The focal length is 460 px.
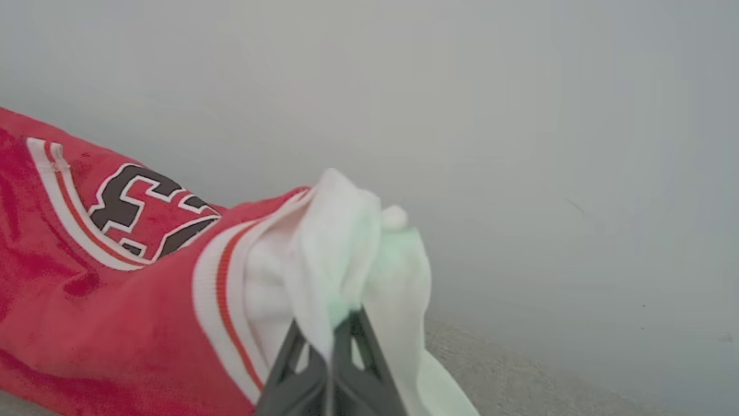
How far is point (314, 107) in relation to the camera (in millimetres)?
361

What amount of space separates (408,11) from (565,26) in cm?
9.3

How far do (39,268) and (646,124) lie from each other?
382 mm

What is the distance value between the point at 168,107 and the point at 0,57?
184 millimetres

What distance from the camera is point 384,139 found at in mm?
365

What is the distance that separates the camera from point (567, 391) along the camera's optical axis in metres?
0.280

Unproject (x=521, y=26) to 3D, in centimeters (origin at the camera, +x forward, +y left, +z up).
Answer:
(29.1, -9.1, 10.9)

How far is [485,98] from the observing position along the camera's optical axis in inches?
12.81

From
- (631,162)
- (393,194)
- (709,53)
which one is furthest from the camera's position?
(393,194)

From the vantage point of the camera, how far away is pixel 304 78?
0.347 metres

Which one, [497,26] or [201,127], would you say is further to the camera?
[201,127]

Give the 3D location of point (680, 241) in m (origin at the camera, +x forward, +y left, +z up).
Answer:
(0.361, -0.230, -0.025)

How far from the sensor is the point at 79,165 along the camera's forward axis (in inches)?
11.55

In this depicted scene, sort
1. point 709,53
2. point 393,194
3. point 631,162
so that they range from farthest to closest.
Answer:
point 393,194 > point 631,162 > point 709,53

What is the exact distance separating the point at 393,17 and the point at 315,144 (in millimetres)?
121

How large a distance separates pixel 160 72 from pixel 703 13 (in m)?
0.372

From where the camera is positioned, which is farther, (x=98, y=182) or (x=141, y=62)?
(x=141, y=62)

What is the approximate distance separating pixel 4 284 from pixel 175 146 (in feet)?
0.717

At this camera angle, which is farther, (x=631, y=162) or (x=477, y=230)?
(x=477, y=230)

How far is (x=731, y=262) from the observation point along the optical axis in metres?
0.362

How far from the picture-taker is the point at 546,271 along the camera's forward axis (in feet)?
1.352

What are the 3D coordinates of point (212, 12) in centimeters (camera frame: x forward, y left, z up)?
(33.0, 11.5, 14.3)

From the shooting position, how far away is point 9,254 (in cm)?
24.1
